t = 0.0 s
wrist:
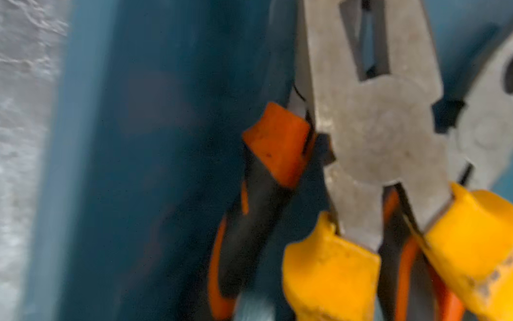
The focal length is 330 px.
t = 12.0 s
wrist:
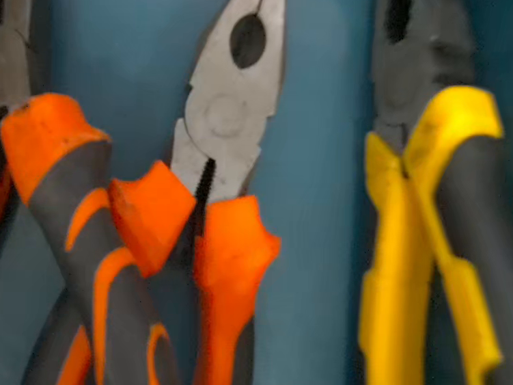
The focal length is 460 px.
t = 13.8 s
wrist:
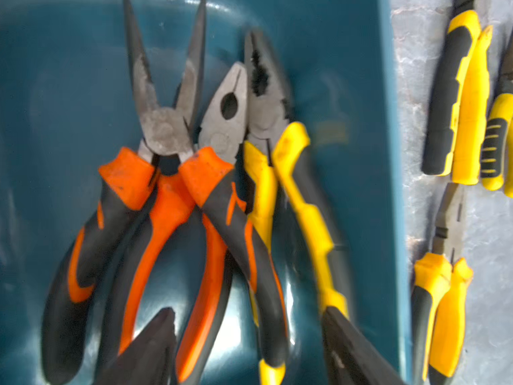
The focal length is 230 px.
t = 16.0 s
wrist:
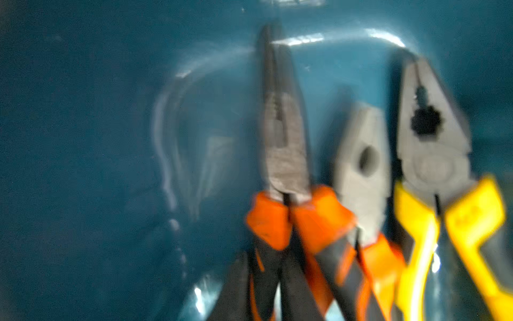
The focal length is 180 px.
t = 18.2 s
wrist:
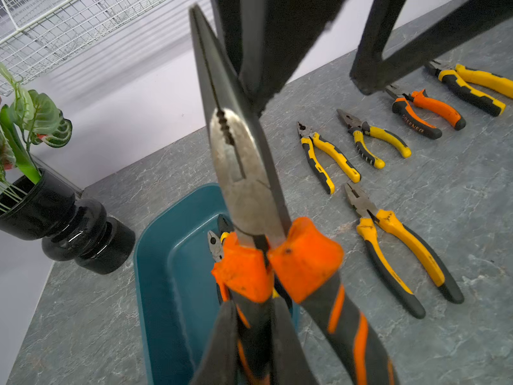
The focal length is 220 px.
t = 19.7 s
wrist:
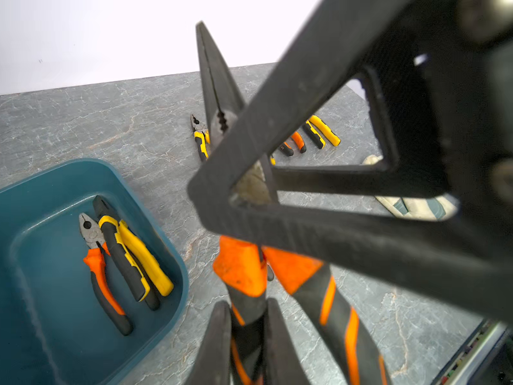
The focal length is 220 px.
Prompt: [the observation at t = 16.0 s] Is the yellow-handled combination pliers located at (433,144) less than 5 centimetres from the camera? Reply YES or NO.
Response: NO

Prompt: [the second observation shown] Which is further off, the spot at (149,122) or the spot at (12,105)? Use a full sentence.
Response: From the camera's viewpoint, the farther of the spot at (149,122) and the spot at (12,105) is the spot at (149,122).

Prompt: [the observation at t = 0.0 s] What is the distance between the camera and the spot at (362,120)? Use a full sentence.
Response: Looking through the camera, the spot at (362,120) is about 7.6 centimetres away.

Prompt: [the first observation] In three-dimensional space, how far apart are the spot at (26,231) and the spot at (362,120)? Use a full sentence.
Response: The 3D distance between the spot at (26,231) and the spot at (362,120) comes to 11.5 centimetres.

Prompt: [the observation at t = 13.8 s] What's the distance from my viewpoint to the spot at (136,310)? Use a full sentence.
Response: The distance from the camera to the spot at (136,310) is 9.5 centimetres.

